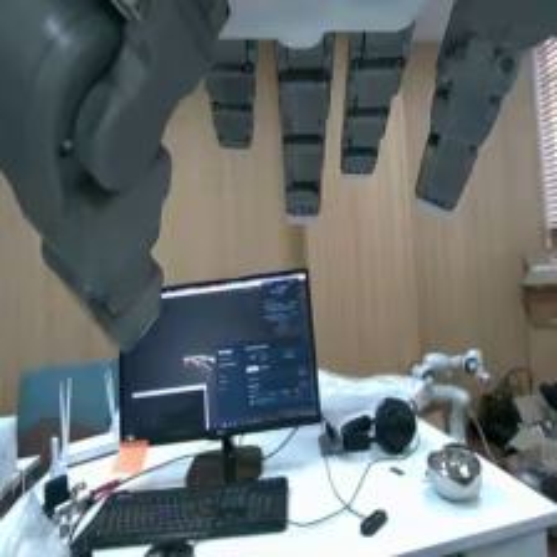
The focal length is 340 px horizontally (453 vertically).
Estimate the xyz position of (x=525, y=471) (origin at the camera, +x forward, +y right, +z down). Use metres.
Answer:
(1.858, 1.341, 0.805)

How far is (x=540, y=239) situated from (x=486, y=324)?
32.49 inches

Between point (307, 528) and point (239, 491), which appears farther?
point (239, 491)

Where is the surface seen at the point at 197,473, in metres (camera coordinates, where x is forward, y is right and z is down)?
(0.922, -0.229, 0.403)

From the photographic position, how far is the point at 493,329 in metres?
3.096

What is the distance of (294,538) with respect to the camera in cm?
67.1

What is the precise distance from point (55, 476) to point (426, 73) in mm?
3566

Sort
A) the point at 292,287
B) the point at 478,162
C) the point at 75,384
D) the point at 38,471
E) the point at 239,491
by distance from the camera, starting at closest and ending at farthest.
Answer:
1. the point at 239,491
2. the point at 292,287
3. the point at 38,471
4. the point at 75,384
5. the point at 478,162

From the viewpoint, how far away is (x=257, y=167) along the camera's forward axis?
2861 mm

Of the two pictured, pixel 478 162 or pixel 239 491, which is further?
pixel 478 162

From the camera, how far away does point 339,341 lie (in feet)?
8.581

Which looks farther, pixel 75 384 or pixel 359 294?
pixel 359 294

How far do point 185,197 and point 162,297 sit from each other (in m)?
1.951

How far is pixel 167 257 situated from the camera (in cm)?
277.2

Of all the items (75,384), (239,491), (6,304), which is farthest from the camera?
(6,304)

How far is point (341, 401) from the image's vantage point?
1022 millimetres

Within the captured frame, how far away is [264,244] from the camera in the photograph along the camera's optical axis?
2.855 meters

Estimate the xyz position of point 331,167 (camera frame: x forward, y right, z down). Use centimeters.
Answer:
(270.5, 39.6, -65.3)

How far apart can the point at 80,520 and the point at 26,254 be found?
2.443m

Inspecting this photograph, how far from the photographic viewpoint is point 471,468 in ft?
2.403

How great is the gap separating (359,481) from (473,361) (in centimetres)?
220.1

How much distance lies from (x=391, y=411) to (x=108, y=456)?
0.923m

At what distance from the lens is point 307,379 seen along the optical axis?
3.143 ft
